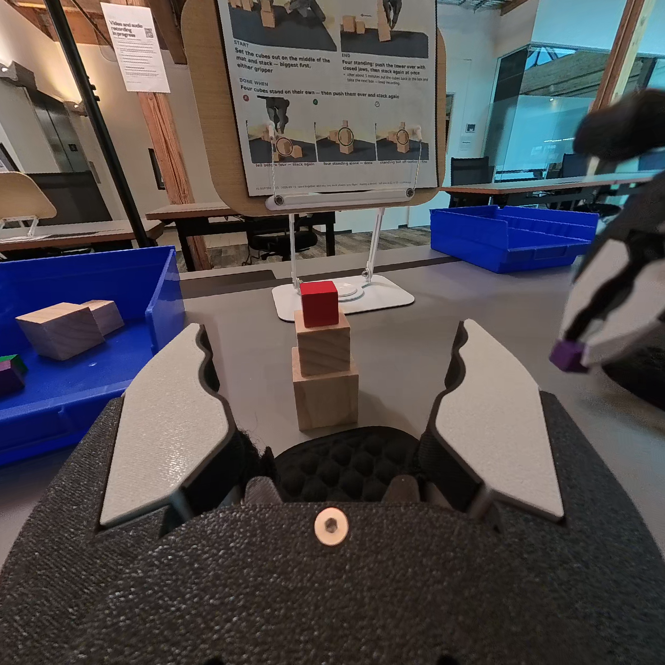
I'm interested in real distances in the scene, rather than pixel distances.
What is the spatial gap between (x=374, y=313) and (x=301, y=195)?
19.3 centimetres

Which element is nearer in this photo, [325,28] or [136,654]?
[136,654]

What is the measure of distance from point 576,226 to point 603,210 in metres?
3.471

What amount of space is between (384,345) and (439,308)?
14.5cm

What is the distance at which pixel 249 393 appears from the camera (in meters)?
0.274

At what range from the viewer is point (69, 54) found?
3.470 ft

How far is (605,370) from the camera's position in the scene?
0.279m

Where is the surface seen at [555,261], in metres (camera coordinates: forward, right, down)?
(0.577, 0.461, -0.147)

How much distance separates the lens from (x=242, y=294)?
51.8cm

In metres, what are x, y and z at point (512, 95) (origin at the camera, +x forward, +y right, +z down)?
(4.426, 2.849, -3.766)

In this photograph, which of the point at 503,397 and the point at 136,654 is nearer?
the point at 136,654

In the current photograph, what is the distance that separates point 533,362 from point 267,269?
55.5 centimetres

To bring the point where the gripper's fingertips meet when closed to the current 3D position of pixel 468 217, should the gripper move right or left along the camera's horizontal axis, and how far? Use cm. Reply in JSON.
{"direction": "right", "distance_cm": 29.7}

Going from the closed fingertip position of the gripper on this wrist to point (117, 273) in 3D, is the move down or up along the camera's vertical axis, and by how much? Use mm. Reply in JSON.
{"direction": "up", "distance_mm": 78}

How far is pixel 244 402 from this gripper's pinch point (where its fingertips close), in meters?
0.162

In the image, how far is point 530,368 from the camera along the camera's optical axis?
29.1 cm

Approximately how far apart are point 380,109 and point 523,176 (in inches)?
243.84

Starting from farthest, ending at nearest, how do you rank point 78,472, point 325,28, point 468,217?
1. point 468,217
2. point 325,28
3. point 78,472

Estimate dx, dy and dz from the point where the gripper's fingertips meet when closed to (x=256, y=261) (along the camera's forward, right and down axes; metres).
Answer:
(3.281, -0.937, -0.861)

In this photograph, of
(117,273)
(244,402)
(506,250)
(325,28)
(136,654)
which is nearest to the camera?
(136,654)

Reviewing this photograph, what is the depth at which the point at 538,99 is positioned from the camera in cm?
442.2

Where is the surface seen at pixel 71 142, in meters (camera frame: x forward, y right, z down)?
(4.753, -4.452, -3.236)

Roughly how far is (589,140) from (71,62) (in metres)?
1.734

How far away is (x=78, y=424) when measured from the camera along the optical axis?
207 mm

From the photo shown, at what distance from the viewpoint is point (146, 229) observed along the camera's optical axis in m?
1.557

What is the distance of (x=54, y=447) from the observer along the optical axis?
213 millimetres
